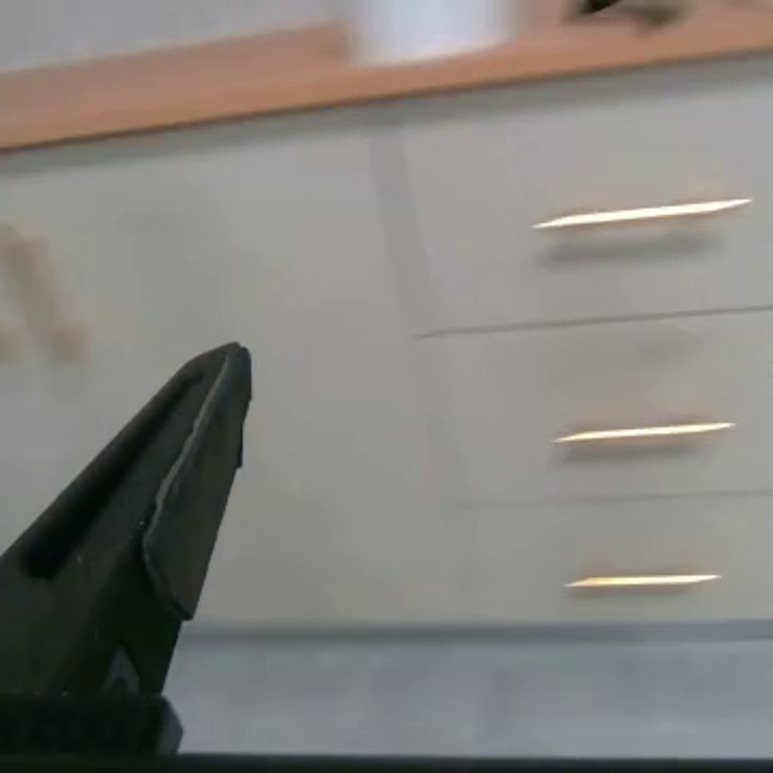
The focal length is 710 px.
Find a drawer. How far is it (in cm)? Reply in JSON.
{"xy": [746, 129], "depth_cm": 55.7}
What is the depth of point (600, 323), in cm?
66.9
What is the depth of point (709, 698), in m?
0.87
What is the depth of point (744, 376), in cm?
69.5
